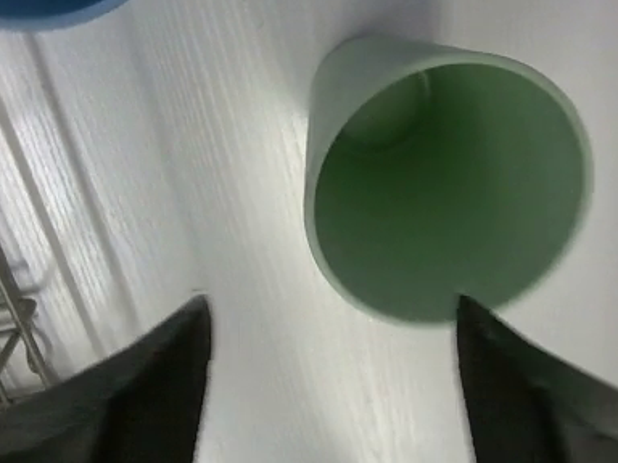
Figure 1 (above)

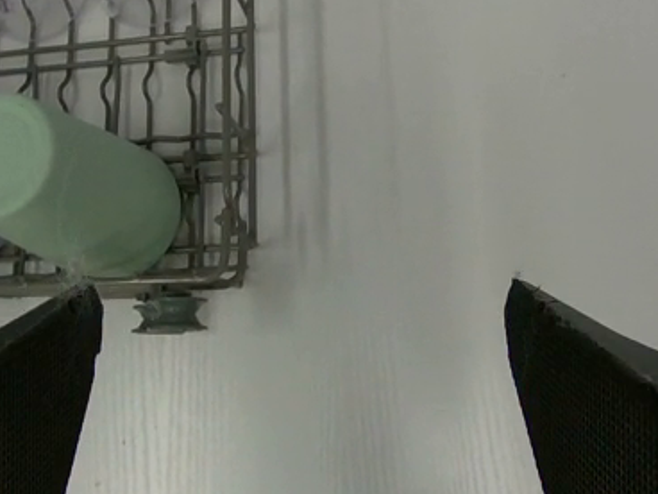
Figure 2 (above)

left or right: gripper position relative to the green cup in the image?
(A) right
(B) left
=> A
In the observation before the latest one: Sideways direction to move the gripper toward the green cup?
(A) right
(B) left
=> A
